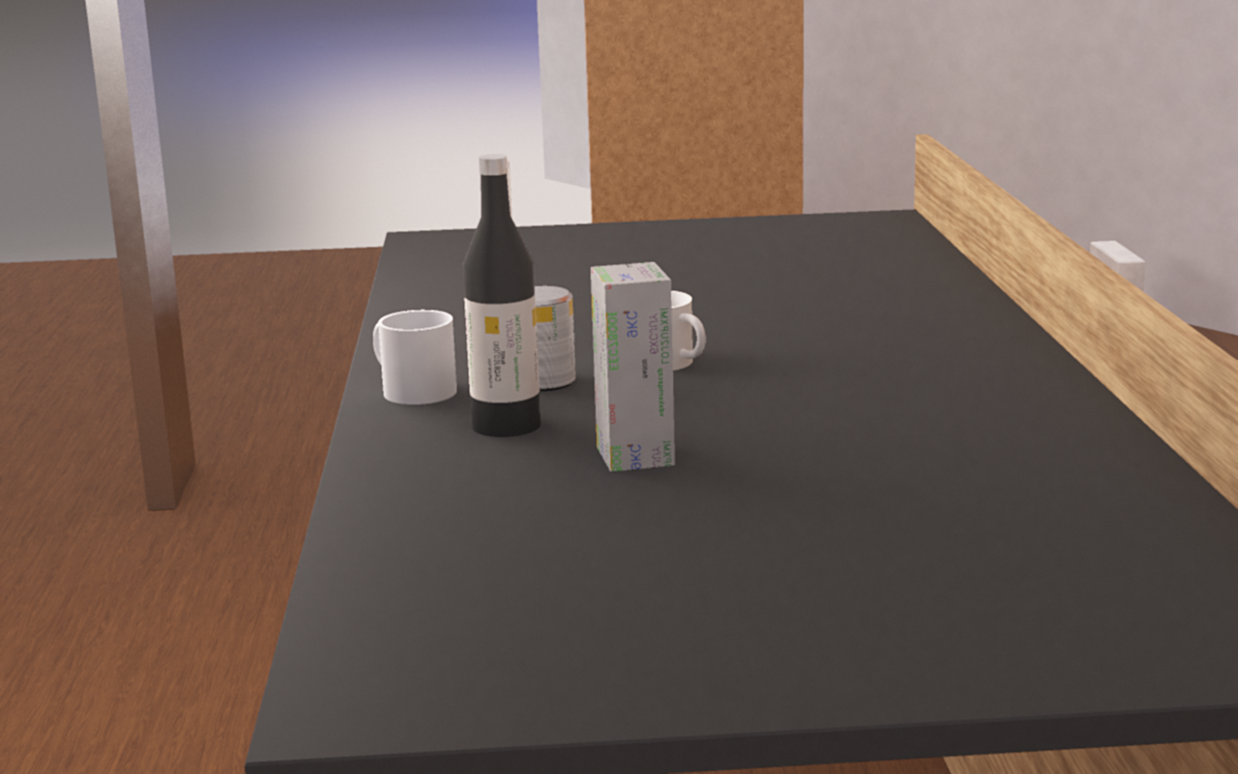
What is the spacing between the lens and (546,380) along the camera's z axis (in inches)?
80.28

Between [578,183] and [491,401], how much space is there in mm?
5651

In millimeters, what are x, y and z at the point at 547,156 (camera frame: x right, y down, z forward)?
(-310, -1005, 7600)

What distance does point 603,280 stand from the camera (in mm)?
1744

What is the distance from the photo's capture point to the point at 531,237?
279.9 centimetres

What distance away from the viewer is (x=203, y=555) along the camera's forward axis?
3799mm

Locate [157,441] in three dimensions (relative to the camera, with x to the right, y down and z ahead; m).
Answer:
(-1.060, 0.125, 4.004)

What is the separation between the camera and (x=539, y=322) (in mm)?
2017

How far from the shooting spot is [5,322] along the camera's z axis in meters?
5.658

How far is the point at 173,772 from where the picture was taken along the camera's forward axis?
293.1cm

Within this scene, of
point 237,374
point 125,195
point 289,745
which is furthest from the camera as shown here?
point 237,374

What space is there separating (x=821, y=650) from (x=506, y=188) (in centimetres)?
67.7

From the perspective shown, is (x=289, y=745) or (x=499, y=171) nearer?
(x=289, y=745)

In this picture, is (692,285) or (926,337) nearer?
(926,337)

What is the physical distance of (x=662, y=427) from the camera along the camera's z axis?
70.27 inches

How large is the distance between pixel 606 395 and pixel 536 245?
1011mm

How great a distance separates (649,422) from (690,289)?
0.709 m
